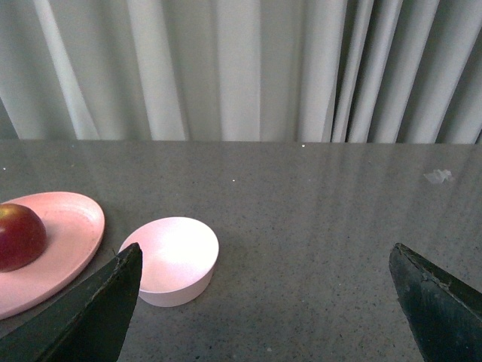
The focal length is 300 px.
does the gripper need to shift right to line up with the bowl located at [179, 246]
1: Yes 2: No
2
Quick one: fingertip distance to the apple?
1: 10.5 inches 2: 15.7 inches
2
Ignoring left-right and up-down, how far ahead of the fingers along the approach axis is the bowl?
1: 37.6 inches 2: 4.8 inches 3: 18.9 inches 4: 9.6 inches
4
